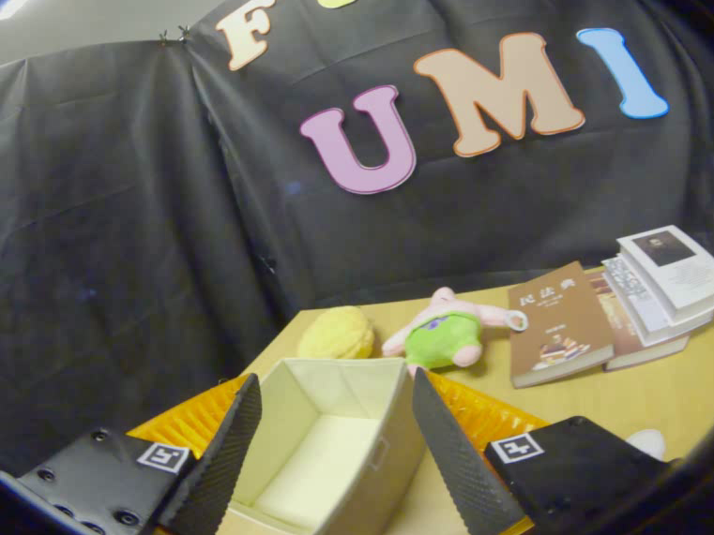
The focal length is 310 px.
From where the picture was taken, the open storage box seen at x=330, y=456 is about 15.3 in away.
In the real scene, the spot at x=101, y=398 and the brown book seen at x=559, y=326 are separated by 40.1 in, point to point.
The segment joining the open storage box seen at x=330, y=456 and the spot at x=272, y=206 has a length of 33.8 in.
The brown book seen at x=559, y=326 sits 16.4 in from the camera.
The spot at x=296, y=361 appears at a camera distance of 16.0 in.
